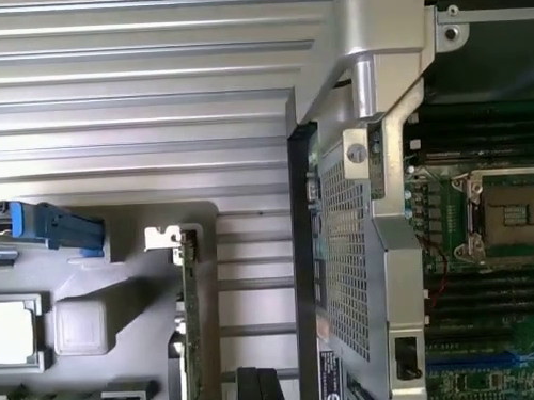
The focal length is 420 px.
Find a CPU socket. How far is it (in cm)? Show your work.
Position in the image: (516, 222)
Edge pixels: (509, 170), (512, 262)
Size in pixels = √((512 − 509)² + (262 − 170)²) = 92 px
Physical size ≈ 7.4 cm
Distance from the camera = focal length × physical size ÷ size in pixels = 420 × 7.4 ÷ 92 = 33.8 cm
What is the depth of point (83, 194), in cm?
35.8
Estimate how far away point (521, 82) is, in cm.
30.1
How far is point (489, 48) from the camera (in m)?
0.229
